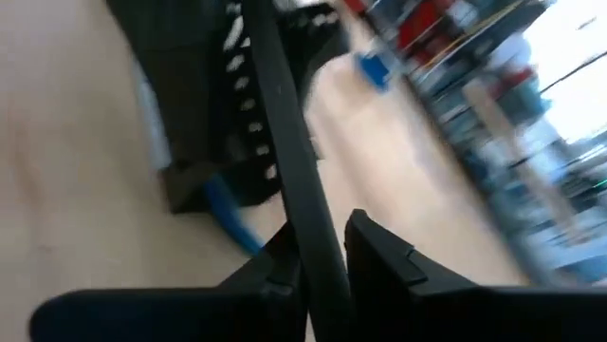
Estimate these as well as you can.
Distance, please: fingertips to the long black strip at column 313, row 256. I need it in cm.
3.0
